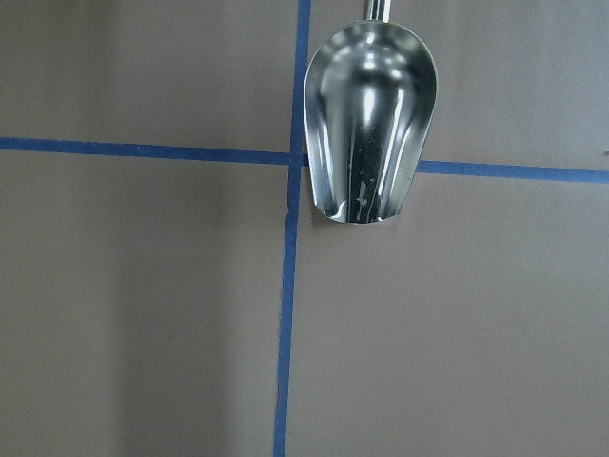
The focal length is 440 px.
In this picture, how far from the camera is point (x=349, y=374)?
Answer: ~35.9 centimetres.
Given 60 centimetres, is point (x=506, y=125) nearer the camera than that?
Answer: Yes.
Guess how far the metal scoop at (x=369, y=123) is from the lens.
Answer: ~32.4 centimetres.
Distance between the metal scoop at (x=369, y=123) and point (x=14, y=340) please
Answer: ~32.8 centimetres.
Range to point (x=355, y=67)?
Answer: ~31.6 centimetres.
